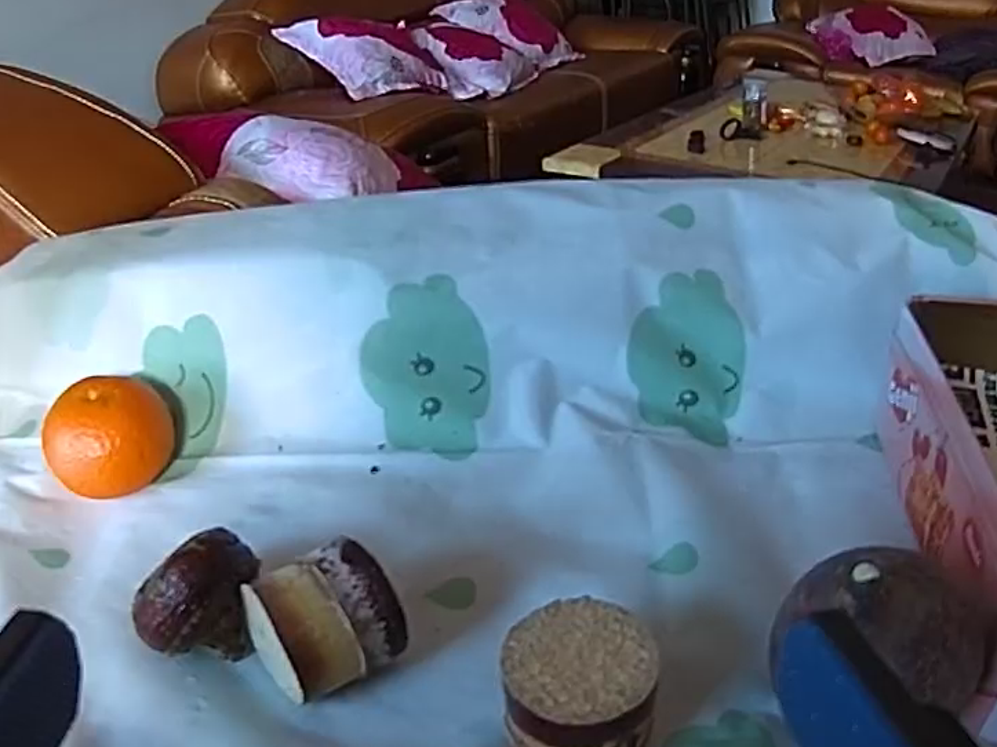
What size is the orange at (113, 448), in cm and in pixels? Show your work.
Actual size ≈ 4.2 cm
Edges: (113, 375), (113, 498)
Size in pixels = 498 − 375 = 123 px
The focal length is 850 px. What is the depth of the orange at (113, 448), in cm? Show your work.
Distance = focal length × actual size ÷ size in pixels = 850 × 4.2 ÷ 123 = 29.0 cm
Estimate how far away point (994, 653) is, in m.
0.154
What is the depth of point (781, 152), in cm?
165.9
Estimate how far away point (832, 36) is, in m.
3.025
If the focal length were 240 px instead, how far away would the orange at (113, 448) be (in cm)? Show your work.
Distance = focal length × actual size ÷ size in pixels = 240 × 4.2 ÷ 123 = 8.2 cm
